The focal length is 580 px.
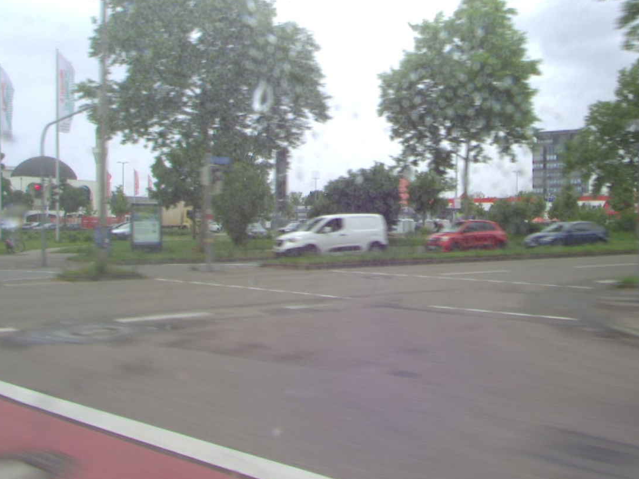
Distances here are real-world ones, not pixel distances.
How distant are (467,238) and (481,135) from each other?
10041 millimetres

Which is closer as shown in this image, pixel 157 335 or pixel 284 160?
pixel 157 335

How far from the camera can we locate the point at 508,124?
29358mm

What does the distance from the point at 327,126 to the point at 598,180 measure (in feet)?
66.0

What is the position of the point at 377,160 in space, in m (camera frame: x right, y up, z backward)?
(4.89, 6.35, -48.18)

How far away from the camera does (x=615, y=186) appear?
36938 mm

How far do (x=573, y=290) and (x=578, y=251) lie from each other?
10.9 metres

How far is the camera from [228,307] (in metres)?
11.1

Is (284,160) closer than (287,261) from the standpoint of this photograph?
No

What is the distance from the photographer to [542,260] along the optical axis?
21.7m

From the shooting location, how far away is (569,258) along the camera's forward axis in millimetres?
22201

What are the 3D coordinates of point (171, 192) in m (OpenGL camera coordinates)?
(-10.07, 3.15, -40.59)

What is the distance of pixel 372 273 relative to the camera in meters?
17.0

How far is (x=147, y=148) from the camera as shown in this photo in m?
29.9

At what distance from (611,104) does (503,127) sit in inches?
593

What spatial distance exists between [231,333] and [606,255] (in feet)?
66.0

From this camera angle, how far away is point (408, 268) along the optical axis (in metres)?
18.5

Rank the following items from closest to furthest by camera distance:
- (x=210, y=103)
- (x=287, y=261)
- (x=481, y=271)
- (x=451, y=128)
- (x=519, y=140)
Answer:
(x=481, y=271), (x=287, y=261), (x=210, y=103), (x=451, y=128), (x=519, y=140)

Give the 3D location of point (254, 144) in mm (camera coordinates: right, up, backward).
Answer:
(-3273, 4683, -29954)

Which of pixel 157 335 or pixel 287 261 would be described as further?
pixel 287 261

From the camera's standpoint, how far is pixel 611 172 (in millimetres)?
36300

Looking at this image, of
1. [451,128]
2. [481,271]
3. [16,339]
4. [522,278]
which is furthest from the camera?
[451,128]

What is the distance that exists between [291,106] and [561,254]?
13.5m
